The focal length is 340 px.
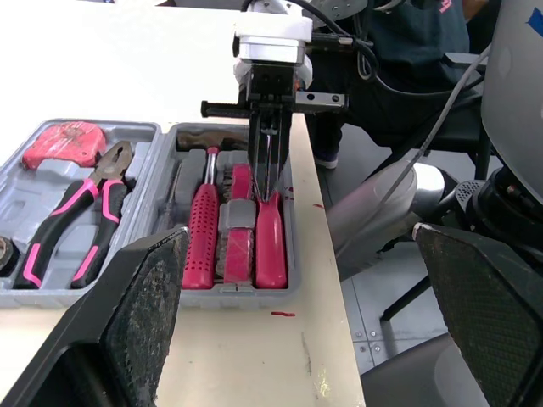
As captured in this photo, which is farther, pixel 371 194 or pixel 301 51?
pixel 371 194

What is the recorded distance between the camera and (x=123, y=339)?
0.061 metres

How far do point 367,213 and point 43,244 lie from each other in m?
0.343

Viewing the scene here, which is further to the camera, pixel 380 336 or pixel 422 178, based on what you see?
pixel 380 336

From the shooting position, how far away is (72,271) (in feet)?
0.749

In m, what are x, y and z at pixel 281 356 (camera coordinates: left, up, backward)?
(-0.004, -0.095, -0.208)

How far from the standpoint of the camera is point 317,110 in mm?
252

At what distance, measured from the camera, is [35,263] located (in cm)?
21.4

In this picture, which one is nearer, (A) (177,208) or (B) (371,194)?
(A) (177,208)

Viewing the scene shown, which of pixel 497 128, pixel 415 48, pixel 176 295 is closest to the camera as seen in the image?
pixel 176 295

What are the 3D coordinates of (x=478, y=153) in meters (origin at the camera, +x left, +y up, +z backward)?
(-0.569, 0.145, -0.923)

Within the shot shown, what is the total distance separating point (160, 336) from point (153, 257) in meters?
0.019

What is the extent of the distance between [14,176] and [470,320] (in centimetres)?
34.1

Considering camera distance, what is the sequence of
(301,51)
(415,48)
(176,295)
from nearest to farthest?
(176,295), (301,51), (415,48)

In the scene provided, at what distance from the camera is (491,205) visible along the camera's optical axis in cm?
30.4

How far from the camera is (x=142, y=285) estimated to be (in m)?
0.069

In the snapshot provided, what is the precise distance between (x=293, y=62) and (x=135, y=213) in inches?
6.09

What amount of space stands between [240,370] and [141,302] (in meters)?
0.156

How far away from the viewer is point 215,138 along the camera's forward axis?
322 millimetres

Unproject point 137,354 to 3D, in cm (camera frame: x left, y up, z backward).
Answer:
(2.7, -3.0, -6.6)

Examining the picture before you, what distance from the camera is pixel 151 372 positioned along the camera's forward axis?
0.237ft

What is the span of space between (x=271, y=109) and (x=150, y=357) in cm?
20.1

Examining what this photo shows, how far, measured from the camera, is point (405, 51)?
789 mm
